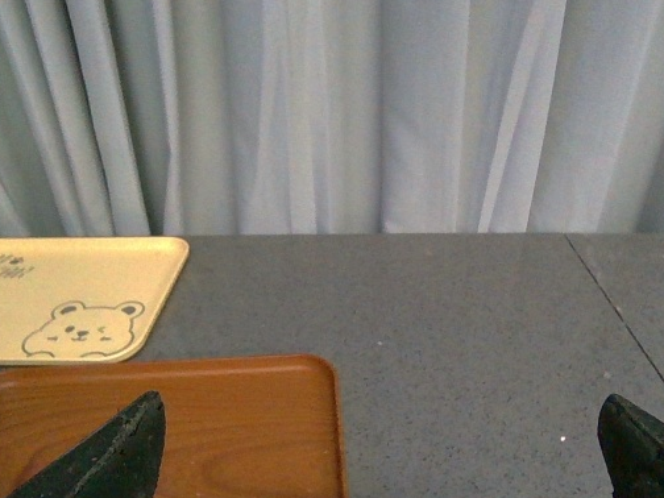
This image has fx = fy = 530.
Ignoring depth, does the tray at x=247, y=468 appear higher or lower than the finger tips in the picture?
lower
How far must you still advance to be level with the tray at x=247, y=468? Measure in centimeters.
19 cm
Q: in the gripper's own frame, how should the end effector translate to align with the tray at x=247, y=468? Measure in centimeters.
7 cm to the left; 23 cm down
